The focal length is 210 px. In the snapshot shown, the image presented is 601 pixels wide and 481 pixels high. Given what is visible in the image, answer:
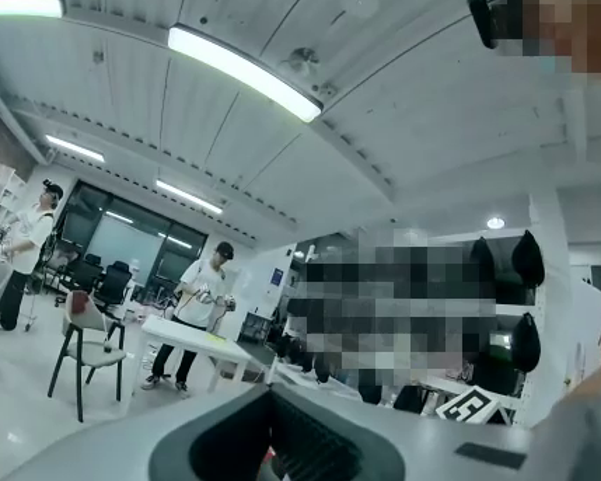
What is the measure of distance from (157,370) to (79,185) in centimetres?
469.6

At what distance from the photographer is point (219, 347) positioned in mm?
1357

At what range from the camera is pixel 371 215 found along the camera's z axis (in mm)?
2838

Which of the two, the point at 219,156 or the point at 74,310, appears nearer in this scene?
the point at 74,310

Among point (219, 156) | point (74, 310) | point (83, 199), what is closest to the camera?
point (74, 310)

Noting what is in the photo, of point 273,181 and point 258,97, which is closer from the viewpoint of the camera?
point 258,97

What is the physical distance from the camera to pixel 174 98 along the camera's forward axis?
1.926 metres

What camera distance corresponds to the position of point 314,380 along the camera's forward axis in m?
1.584

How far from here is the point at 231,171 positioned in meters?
3.044

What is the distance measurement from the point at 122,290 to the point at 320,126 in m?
4.162

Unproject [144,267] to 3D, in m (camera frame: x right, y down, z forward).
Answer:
(-3.229, 0.452, 3.678)

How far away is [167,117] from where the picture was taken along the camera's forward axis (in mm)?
2172

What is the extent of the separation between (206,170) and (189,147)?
19.07 inches

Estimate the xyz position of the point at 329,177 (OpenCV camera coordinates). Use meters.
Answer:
(0.373, -0.792, 2.696)

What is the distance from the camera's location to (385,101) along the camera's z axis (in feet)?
5.381

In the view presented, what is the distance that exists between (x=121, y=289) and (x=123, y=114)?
3009 mm

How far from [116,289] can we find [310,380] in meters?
3.825

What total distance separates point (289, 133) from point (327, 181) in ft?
2.662

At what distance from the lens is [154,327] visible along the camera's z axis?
1.142 meters

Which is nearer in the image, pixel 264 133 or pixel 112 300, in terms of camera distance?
pixel 264 133

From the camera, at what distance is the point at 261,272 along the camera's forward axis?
492.1 centimetres

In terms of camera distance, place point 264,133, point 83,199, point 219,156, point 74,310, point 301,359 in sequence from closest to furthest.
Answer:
point 74,310 → point 301,359 → point 264,133 → point 219,156 → point 83,199

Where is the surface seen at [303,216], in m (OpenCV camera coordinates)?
(0.052, -0.423, 3.797)
